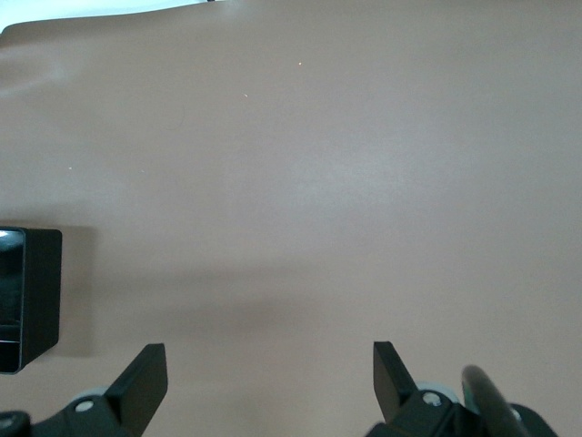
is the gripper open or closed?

open

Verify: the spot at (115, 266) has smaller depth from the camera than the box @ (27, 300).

No.

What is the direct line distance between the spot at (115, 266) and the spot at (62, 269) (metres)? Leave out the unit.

0.105

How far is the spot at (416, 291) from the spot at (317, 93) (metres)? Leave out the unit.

0.408

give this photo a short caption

A robot gripper hovers over a plain beige surface with a dark, hollow-looking object at the left edge.

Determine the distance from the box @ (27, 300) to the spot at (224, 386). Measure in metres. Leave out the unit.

0.366

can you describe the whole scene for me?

A smooth, slightly shiny beige surface fills most of the view, with a bright white patch in the top left corner. A black, box-like object with an open-looking face is partly cut off at the left edge and casts a soft shadow. Two black gripper fingers poke in from the bottom.

